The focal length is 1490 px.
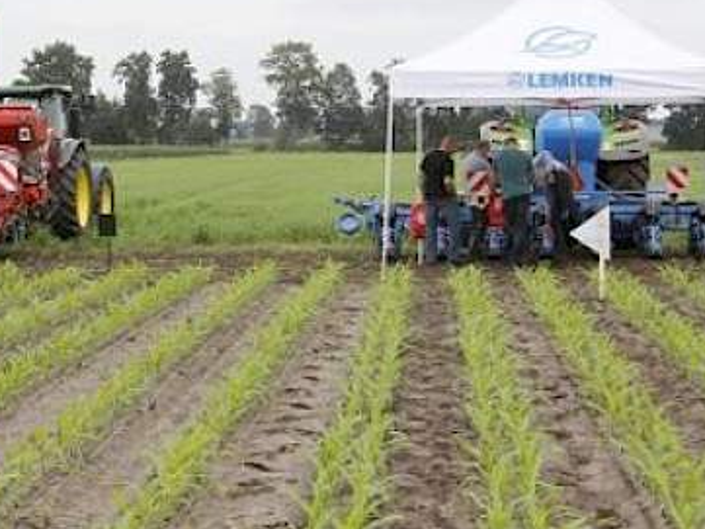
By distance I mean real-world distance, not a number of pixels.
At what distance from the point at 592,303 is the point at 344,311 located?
2065 millimetres

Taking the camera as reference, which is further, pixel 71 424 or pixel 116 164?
pixel 116 164

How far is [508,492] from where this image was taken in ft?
18.7

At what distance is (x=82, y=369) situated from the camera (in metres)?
9.13

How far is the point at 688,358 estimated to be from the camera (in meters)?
9.03

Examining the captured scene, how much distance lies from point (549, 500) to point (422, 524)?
54cm

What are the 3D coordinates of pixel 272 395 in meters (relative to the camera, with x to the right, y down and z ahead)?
(-0.44, 0.72, 8.20)

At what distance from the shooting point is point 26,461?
6279 millimetres

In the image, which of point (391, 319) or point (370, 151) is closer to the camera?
point (391, 319)

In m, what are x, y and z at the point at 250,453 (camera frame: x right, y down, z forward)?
(-0.46, 0.86, 6.73)

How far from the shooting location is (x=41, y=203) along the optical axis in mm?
17419

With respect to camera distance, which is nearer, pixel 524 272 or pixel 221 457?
pixel 221 457

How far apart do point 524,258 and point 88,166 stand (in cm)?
658

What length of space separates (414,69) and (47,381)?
7.30 meters

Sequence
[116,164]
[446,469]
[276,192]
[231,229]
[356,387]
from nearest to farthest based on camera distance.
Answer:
[446,469]
[356,387]
[231,229]
[276,192]
[116,164]

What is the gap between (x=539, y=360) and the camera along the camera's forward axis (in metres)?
9.38

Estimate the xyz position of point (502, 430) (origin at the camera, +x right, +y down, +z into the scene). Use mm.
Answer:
(691, 765, 6882)

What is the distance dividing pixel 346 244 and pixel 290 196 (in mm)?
10175

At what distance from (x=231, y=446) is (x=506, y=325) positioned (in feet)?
14.7

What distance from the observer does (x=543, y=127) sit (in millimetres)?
16987

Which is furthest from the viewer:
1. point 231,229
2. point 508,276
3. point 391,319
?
point 231,229

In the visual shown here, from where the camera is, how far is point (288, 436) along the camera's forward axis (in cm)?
713

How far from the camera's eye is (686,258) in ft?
55.0
